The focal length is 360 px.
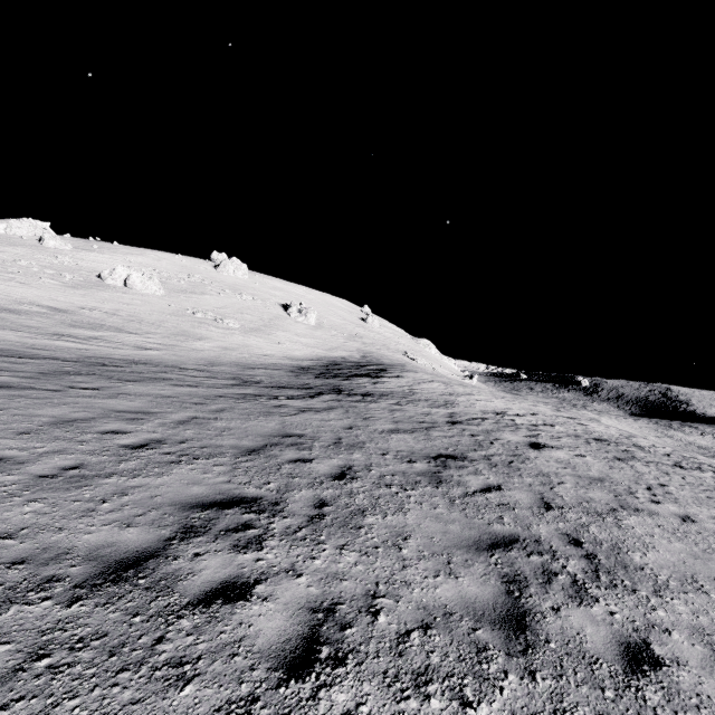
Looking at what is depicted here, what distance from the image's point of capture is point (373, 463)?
823cm

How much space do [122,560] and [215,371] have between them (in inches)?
695

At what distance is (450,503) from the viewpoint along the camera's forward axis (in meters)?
6.57

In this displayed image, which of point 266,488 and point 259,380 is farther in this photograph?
point 259,380

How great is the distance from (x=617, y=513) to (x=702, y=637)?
3.52m

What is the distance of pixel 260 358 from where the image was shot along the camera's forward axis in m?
34.0

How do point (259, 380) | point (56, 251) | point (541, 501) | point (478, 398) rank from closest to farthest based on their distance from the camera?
point (541, 501)
point (259, 380)
point (478, 398)
point (56, 251)

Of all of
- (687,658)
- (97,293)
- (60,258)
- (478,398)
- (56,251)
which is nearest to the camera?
(687,658)

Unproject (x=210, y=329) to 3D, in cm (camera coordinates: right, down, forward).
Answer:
(-1649, -320, 4012)

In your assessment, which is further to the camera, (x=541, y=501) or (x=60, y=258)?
(x=60, y=258)

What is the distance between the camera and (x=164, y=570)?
3787 mm

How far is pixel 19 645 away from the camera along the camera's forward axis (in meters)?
2.74

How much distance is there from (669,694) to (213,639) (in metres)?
4.00

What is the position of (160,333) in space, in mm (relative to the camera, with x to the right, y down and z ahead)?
(-18098, -2205, 32812)

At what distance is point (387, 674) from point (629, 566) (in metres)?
4.35

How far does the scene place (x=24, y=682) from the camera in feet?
8.13

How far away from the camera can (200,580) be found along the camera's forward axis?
3.71 metres

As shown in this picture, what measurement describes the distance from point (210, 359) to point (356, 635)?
2641 cm

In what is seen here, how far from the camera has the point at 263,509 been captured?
17.6 ft

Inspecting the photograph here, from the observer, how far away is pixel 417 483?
290 inches

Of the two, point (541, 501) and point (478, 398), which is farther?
point (478, 398)

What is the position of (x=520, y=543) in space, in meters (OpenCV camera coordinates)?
(2.47, 2.83, 5.43)

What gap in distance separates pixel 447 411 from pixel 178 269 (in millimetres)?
61051
